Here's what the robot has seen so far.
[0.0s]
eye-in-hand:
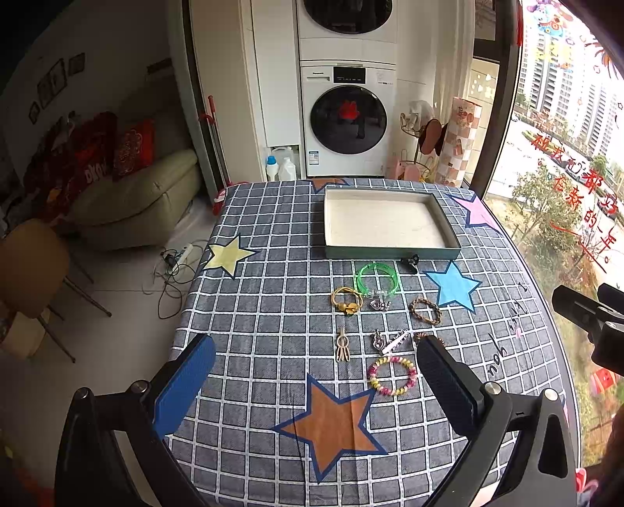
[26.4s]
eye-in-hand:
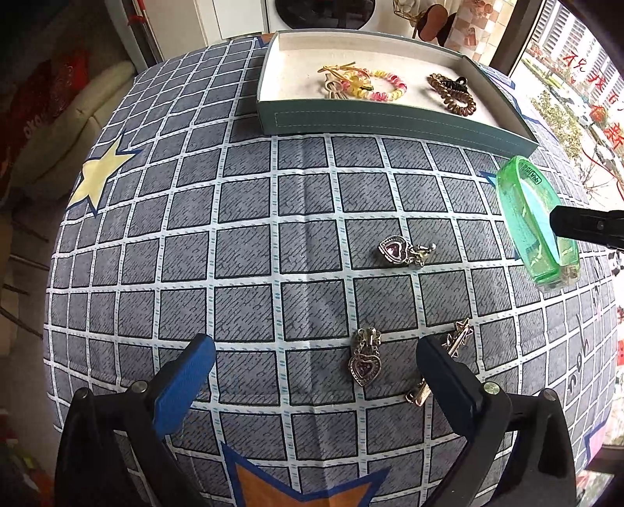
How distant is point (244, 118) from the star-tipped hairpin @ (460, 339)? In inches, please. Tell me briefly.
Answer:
Just about 12.9 inches.
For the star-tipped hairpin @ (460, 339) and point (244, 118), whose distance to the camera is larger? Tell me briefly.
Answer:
It's point (244, 118).
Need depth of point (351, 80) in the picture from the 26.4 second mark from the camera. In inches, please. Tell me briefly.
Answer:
Estimated at 9.8 inches.
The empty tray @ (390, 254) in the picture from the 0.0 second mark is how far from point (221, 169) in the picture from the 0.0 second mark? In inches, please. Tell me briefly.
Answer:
45.6 inches or so.
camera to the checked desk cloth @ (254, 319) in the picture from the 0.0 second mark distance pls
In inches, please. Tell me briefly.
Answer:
Its depth is about 15.4 inches.
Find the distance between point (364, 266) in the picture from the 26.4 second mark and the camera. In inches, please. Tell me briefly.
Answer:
7.5 inches, roughly.
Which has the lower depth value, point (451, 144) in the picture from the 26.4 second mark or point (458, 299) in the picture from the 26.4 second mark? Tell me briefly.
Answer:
Point (458, 299) in the picture from the 26.4 second mark is closer to the camera.
